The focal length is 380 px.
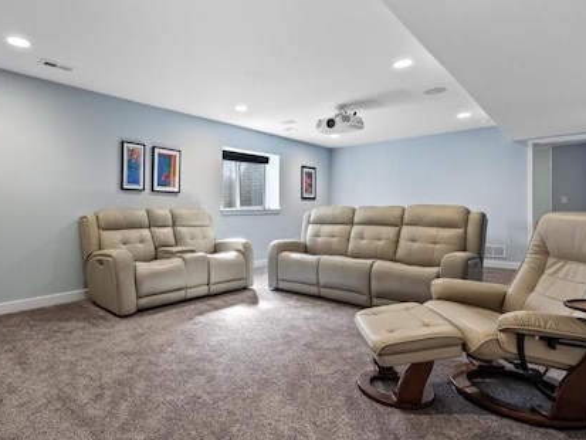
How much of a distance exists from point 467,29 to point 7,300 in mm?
4284

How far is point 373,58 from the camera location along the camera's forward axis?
135 inches

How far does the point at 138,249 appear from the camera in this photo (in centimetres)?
400

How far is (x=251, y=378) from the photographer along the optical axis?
88.3 inches

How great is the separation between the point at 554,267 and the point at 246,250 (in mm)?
2982

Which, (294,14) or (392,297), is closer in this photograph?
(294,14)

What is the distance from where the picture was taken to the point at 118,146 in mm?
4167

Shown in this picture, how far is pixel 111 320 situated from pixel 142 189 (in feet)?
5.96

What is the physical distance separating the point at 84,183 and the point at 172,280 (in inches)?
58.5

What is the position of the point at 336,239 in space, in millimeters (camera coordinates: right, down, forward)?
(491, 228, 4772)

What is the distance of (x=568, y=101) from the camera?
169 inches

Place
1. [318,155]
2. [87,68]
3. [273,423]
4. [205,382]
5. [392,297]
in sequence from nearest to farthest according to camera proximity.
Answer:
[273,423] → [205,382] → [87,68] → [392,297] → [318,155]

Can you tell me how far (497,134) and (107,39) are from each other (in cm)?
620

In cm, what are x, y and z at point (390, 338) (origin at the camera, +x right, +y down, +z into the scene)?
(45, 56, 193)

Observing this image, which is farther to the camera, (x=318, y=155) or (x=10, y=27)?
(x=318, y=155)

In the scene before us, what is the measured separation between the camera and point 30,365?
7.16 feet

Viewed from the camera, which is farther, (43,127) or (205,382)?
(43,127)

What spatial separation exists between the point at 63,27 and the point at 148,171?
7.15ft

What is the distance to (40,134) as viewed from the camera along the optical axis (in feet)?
11.3

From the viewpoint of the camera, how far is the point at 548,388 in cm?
231

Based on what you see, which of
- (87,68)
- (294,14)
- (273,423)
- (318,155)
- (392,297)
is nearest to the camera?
(273,423)

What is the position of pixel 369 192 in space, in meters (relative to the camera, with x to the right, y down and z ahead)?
(1.44, -0.56, 7.87)

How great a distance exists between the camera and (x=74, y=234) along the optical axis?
3.77 m
